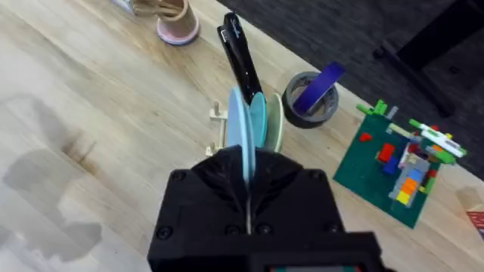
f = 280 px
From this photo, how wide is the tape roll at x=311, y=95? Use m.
I'd say 0.027 metres.
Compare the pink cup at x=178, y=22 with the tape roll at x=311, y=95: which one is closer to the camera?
The tape roll, by the look of it.
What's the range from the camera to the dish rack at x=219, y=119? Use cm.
Approximately 49.4 centimetres.
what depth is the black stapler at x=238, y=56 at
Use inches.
I'd say 18.9 inches.
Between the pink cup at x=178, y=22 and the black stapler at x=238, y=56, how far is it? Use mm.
About 121 millimetres apart.
